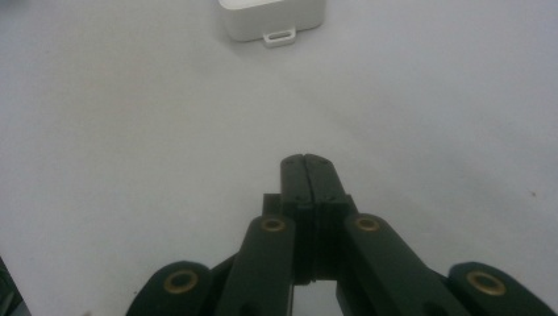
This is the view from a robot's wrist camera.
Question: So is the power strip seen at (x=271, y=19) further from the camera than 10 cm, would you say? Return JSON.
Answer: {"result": true}

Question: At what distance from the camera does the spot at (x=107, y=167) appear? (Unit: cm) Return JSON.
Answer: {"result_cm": 17.2}

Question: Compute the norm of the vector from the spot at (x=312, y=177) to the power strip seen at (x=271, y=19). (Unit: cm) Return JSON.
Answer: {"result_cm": 13.5}

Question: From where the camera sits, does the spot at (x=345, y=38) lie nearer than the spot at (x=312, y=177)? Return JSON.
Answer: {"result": false}

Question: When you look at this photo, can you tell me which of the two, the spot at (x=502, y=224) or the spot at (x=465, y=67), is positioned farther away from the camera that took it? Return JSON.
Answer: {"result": "spot at (x=465, y=67)"}

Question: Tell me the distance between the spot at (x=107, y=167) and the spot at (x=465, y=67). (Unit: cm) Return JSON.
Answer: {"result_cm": 23.0}

